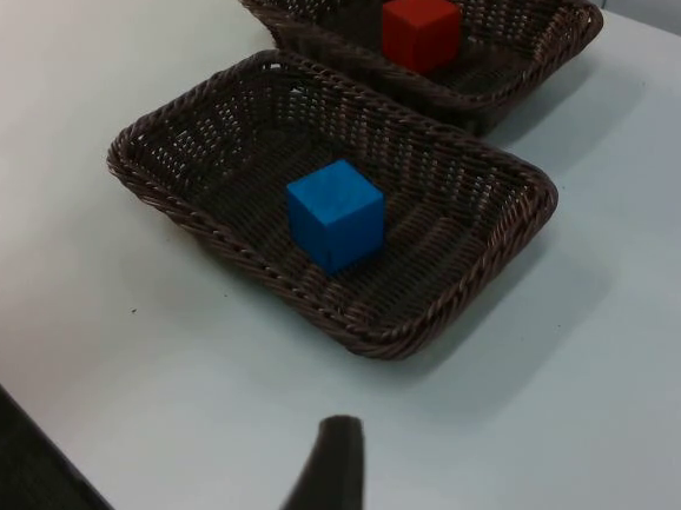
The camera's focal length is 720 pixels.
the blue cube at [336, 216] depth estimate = 473 millimetres
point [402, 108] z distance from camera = 553 millimetres
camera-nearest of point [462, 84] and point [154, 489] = Point [154, 489]
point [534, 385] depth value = 454 millimetres
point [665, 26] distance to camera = 761 millimetres
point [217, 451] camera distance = 428 millimetres
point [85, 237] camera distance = 556 millimetres
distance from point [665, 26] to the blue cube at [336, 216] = 491 millimetres
